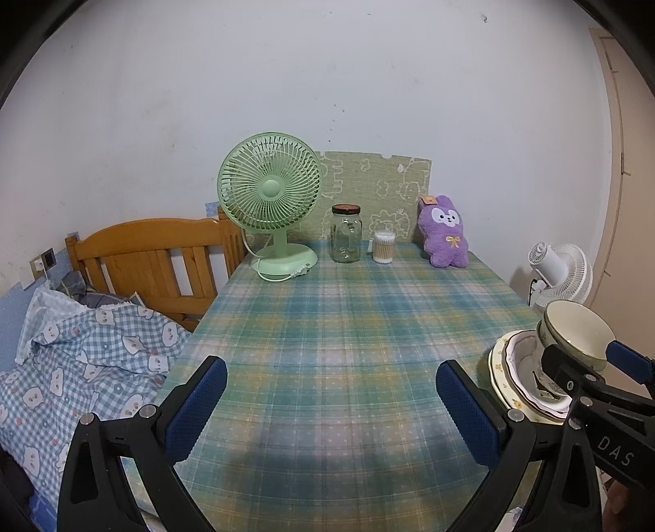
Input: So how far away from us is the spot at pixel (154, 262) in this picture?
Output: It's about 74.7cm away.
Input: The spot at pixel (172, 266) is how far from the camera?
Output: Close to 77.8cm.
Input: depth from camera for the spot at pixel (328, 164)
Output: The camera is 65.1cm from the spot at pixel (328, 164).
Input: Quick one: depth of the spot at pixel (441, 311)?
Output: It's roughly 45.5cm from the lens.
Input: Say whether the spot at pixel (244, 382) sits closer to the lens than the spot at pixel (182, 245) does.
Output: Yes
